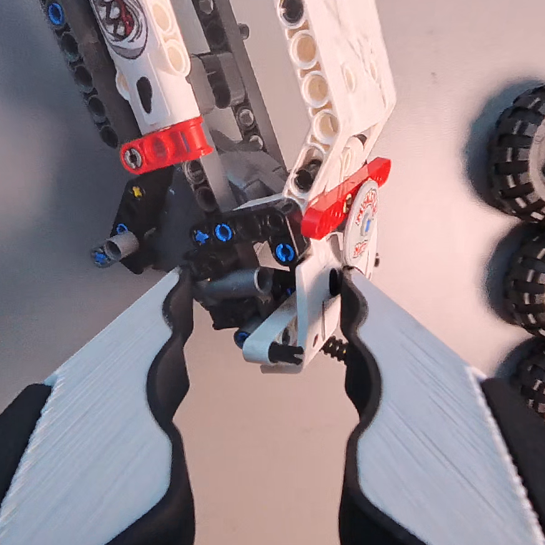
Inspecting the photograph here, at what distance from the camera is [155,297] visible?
0.12 m

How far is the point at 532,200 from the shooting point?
0.20 meters

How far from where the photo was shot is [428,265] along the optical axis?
0.755 feet

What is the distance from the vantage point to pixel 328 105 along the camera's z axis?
0.380ft

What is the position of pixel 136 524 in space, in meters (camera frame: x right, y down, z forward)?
(-0.018, 0.034, 0.064)

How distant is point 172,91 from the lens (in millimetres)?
117

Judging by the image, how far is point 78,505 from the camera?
67mm

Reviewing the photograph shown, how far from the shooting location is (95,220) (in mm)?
200

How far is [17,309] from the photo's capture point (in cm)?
20.1

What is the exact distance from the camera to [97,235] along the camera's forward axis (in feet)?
0.66
